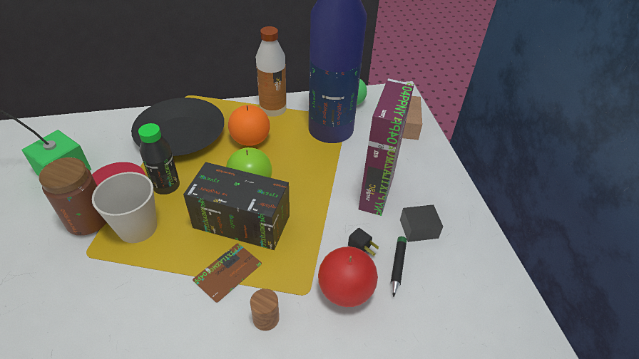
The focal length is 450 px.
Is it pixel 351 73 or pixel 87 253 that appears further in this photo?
pixel 351 73

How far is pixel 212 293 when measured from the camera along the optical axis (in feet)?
2.04

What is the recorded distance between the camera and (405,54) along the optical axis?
7.403 ft

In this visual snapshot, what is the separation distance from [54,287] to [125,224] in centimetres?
12.8

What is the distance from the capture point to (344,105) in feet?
2.57

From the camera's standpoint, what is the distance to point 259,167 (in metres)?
0.71

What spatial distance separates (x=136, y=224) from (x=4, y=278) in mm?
195

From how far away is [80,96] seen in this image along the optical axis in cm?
119.4

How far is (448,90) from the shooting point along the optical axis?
205.5 cm

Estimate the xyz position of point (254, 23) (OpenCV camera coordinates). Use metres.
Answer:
(-0.166, -0.397, 1.147)

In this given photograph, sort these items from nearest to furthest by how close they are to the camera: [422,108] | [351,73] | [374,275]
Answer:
[374,275] → [351,73] → [422,108]

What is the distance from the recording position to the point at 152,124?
67.9cm

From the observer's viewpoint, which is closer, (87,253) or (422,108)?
(87,253)

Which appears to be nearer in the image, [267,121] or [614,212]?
[614,212]

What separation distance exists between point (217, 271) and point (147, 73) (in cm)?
74.4

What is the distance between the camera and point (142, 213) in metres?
0.63

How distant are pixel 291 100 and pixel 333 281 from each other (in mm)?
469

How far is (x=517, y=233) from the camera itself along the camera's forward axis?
3.070 feet

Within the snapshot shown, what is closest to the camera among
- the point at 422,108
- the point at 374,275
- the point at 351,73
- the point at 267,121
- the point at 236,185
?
the point at 374,275

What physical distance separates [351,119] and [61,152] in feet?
1.59

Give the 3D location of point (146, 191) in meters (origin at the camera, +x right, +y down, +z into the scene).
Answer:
(-0.259, 0.019, 0.676)

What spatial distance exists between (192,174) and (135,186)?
0.381 feet

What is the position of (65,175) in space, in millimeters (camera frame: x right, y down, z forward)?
(-347, -5, 615)
